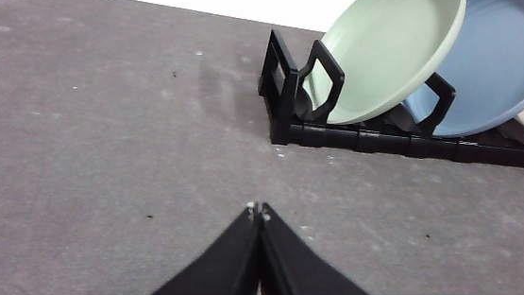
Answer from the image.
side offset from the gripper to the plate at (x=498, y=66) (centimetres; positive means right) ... +25.6
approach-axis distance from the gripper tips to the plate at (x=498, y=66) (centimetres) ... 34.1
